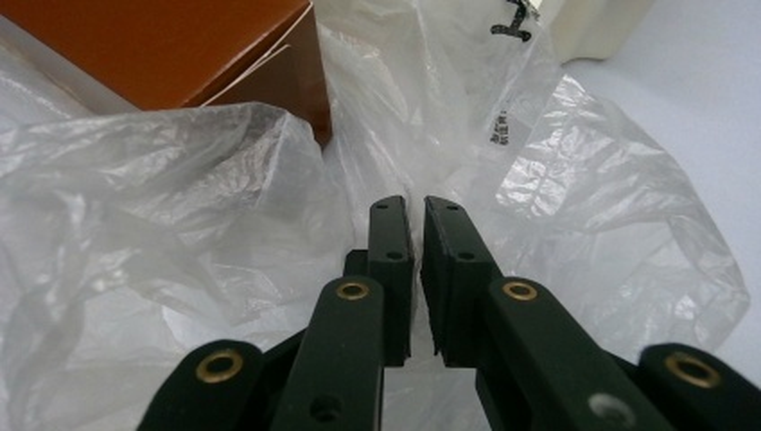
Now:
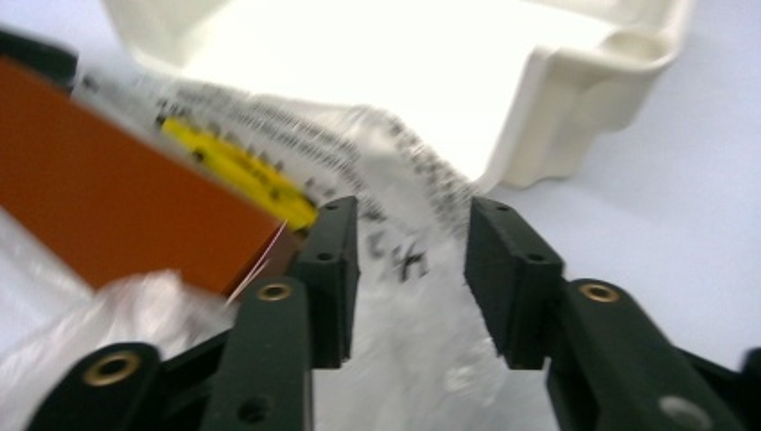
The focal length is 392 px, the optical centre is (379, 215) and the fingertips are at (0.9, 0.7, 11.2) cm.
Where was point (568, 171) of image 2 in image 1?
[608, 53]
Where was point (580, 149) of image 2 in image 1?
[626, 30]
